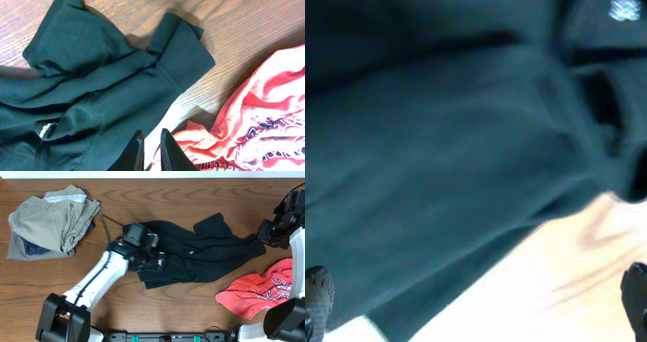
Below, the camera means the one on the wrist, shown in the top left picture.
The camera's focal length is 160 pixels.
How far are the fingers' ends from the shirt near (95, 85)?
206 mm.
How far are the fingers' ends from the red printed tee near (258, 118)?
243 mm.
